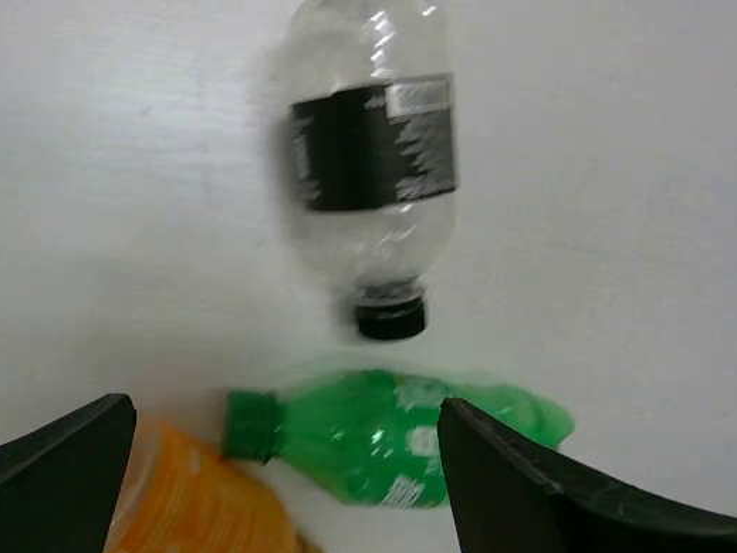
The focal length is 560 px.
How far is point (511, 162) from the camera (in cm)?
27.5
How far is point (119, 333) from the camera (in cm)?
24.8
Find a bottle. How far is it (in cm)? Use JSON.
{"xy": [359, 432], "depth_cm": 22.8}
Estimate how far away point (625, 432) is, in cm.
32.6
